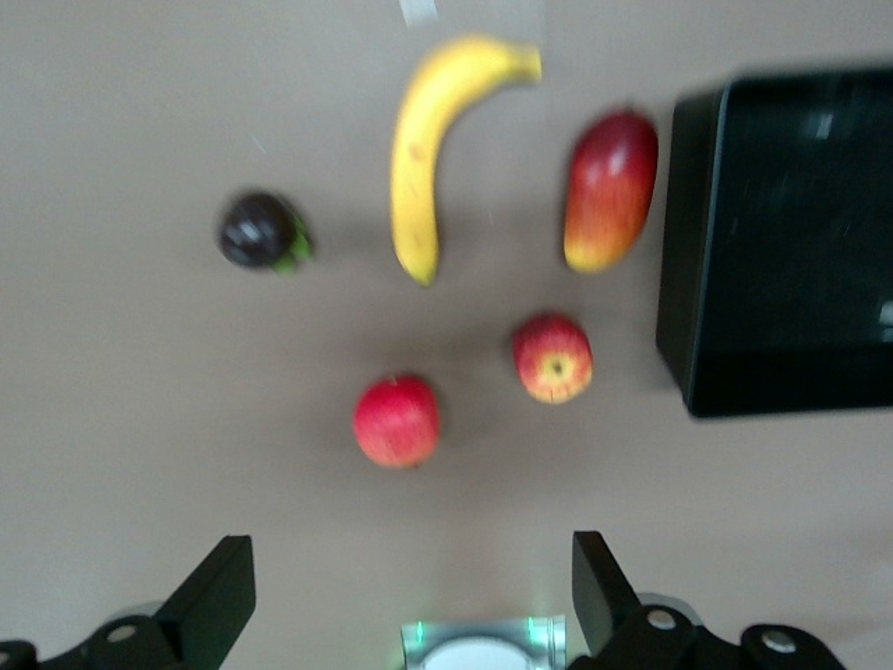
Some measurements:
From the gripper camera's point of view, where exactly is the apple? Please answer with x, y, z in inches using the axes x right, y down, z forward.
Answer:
(3.2, 0.5, 17.1)
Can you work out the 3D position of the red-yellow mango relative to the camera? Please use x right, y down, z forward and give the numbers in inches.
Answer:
(4.5, -4.2, 15.2)
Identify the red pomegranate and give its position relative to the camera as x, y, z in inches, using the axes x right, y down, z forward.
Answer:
(-1.7, 2.6, 17.8)
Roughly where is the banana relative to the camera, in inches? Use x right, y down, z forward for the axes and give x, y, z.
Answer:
(-0.7, -5.7, 15.3)
